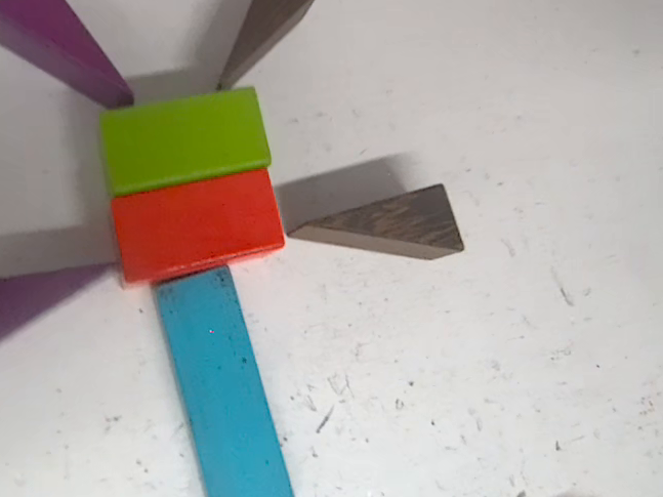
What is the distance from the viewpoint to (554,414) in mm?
317

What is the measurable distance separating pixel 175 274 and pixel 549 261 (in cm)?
16.9

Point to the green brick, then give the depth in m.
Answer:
(183, 137), 0.246 m

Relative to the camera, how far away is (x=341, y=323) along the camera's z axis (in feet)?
0.951

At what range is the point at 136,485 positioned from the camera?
0.835 ft

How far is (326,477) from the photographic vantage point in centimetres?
28.0

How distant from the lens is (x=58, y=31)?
23.5 centimetres

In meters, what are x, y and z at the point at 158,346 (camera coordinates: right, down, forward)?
(-0.068, 0.035, 0.263)

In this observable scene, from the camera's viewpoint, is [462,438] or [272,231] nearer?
[272,231]

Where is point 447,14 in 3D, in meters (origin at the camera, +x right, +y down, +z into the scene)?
(0.051, -0.103, 0.327)

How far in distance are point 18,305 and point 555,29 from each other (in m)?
0.271

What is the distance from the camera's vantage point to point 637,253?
34.3 centimetres

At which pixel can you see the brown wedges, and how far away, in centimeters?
[383,222], 26.9 centimeters

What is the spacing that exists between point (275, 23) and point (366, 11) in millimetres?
62

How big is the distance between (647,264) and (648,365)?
0.136ft

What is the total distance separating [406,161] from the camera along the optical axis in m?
0.309

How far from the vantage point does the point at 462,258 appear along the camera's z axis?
0.312m
